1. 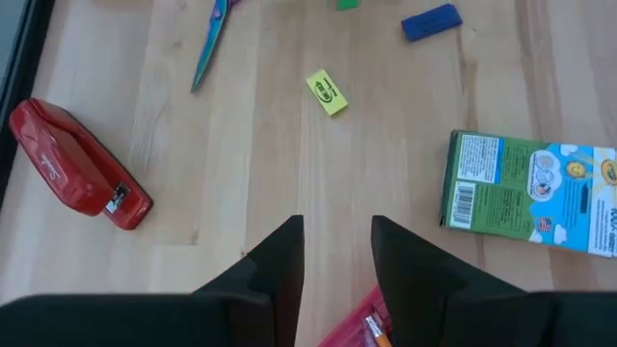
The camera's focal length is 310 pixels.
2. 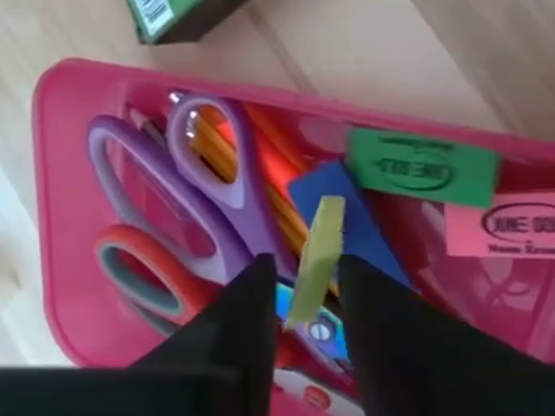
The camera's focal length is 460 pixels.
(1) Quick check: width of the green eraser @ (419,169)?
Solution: 1.8 centimetres
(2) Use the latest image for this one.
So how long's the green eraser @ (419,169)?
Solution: 4.5 centimetres
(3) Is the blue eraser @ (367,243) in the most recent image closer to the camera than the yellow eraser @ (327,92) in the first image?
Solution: Yes
